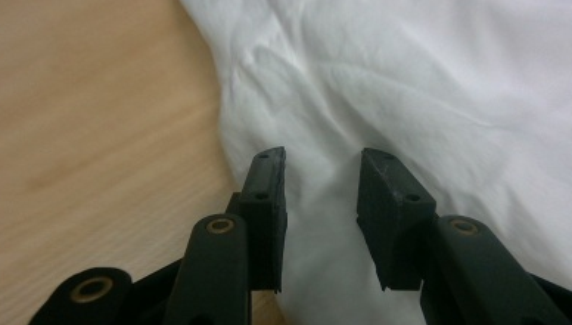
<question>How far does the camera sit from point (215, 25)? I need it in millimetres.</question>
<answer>about 151 millimetres</answer>
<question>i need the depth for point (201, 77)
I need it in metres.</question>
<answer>about 0.147 metres</answer>
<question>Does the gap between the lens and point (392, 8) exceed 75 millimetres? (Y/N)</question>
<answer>Y</answer>
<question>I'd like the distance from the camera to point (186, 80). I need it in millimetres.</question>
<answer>about 146 millimetres</answer>
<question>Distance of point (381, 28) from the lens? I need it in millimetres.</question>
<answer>about 145 millimetres</answer>
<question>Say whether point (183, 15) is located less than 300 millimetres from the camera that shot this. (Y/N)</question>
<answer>Y</answer>
